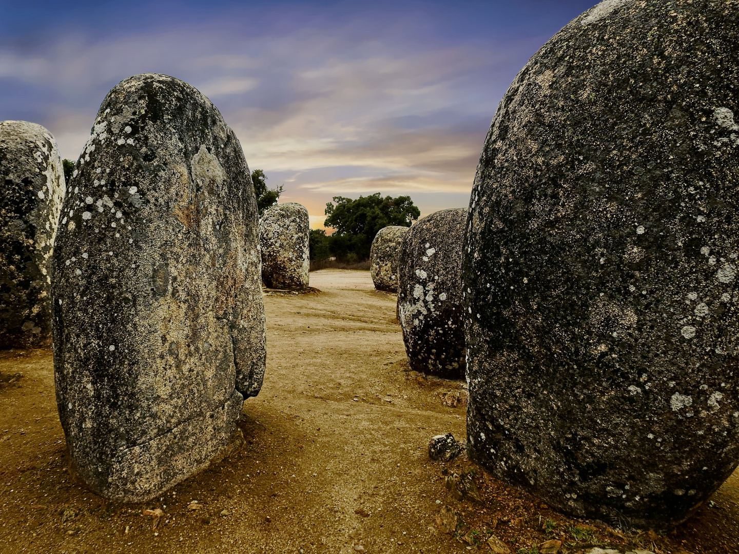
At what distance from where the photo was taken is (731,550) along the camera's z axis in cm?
201

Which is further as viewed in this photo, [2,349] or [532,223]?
[2,349]

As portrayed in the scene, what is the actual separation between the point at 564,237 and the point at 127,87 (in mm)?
2656

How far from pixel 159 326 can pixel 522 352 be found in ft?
6.70

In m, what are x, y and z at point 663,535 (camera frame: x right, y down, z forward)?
(1.42, 1.25, 2.03)

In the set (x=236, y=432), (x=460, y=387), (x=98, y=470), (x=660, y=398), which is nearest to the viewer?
(x=660, y=398)

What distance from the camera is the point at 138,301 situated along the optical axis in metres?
2.39

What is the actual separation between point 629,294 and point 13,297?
6.99 m

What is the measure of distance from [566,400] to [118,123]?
290cm

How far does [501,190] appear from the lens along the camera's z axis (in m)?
2.33

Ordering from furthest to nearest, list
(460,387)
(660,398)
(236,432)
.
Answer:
(460,387) → (236,432) → (660,398)

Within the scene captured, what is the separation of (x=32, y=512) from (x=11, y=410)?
76.2 inches

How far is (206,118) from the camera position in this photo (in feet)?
9.49

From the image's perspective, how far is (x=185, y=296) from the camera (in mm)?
2580

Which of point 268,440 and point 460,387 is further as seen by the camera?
point 460,387

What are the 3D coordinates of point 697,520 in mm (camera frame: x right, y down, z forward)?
(1679, 1245, 2156)

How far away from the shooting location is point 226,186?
2.96 meters

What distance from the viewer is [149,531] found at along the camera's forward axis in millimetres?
2254

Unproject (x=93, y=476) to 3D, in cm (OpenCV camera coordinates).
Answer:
(-159, 115, 243)

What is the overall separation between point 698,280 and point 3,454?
14.0ft

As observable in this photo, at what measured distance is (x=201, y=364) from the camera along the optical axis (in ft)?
8.75

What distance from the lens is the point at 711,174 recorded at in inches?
70.2

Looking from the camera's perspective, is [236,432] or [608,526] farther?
[236,432]
